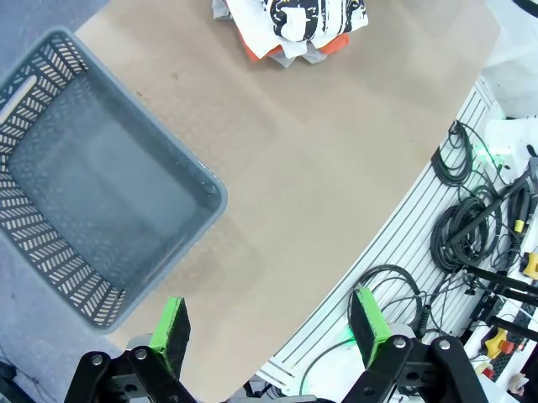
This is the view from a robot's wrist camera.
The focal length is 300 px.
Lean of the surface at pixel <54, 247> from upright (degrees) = 2
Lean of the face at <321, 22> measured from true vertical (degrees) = 38
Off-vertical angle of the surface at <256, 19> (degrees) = 41
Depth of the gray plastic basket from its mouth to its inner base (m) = 0.122
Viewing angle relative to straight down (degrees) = 14
